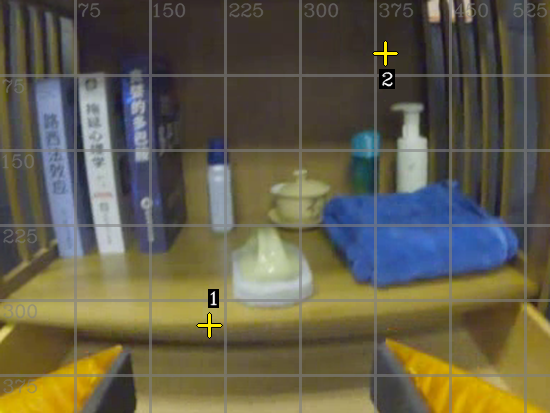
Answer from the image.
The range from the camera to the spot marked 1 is 386mm.
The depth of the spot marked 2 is 677mm.
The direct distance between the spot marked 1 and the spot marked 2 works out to 535mm.
